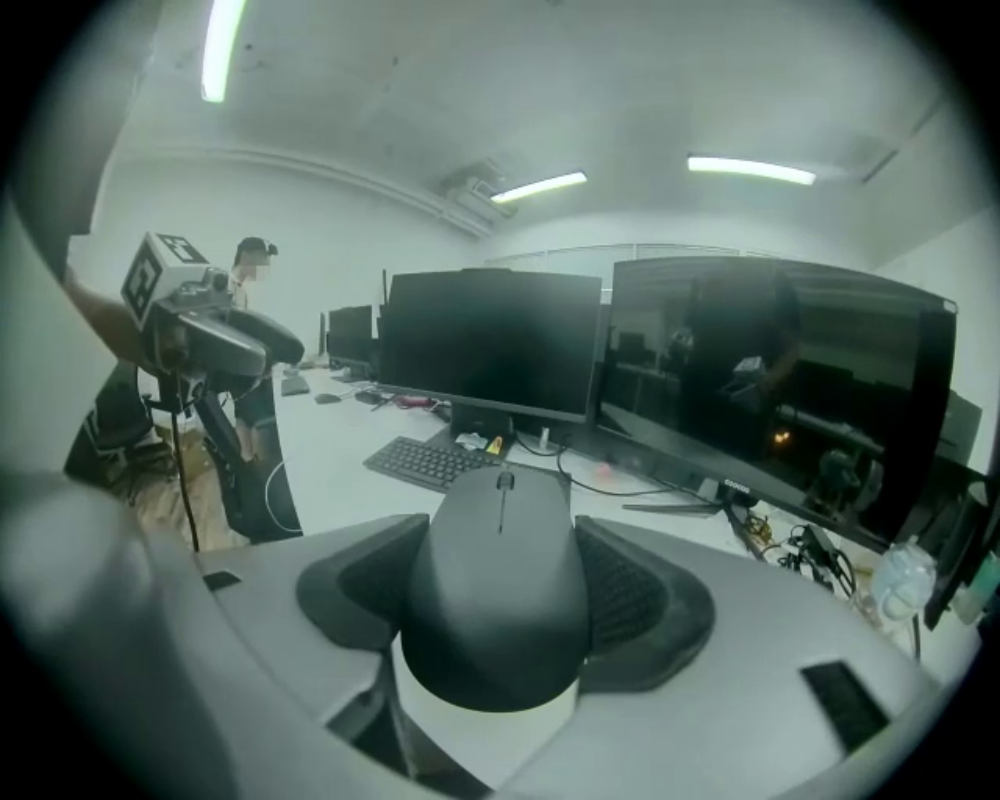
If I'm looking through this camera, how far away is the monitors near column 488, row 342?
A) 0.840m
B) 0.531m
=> B
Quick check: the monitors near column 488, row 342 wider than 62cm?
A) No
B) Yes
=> A
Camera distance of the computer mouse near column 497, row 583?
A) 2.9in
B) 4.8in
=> A
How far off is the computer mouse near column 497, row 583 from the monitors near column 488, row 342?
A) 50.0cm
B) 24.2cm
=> A
